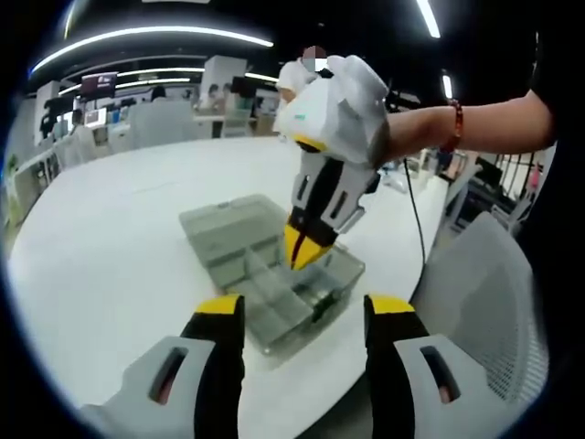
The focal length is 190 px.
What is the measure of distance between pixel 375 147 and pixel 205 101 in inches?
163.24

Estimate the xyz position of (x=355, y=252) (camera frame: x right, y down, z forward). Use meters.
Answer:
(0.098, 0.071, 0.337)

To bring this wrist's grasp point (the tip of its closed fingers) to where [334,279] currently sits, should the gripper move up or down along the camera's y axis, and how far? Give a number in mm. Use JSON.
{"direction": "down", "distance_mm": 24}

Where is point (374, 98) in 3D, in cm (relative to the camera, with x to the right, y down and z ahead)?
(4.5, -7.0, 9.7)

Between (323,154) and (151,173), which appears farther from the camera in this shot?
(151,173)

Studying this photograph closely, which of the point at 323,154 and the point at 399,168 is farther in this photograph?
the point at 399,168

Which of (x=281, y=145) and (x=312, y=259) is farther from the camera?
(x=281, y=145)

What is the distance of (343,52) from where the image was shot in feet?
10.291

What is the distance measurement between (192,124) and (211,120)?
1740mm

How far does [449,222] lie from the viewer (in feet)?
7.741

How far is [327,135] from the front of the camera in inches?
4.50

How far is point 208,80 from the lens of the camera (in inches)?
140.01

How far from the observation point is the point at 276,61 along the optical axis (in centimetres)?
369.2

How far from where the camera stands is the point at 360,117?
0.112 m

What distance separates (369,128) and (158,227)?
36.6cm

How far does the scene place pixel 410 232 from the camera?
43.5cm

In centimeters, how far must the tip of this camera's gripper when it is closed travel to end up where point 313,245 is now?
6.5

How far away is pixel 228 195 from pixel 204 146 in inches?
22.99

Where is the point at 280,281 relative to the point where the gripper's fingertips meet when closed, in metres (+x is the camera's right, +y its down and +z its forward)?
(-0.019, 0.019, 0.066)

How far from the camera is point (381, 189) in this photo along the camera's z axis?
68.6 cm

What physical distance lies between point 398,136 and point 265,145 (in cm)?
96.2

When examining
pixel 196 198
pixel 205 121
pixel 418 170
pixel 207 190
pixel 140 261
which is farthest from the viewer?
pixel 205 121

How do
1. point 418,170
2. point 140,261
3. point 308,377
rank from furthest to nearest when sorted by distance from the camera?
point 418,170 → point 140,261 → point 308,377

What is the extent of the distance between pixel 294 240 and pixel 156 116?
1.179 metres

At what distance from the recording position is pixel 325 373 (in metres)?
0.149

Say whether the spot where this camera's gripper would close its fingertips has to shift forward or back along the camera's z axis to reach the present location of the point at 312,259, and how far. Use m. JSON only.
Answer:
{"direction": "forward", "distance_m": 0.069}

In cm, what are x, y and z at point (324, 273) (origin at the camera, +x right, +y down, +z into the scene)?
(2.8, 6.9, 21.6)
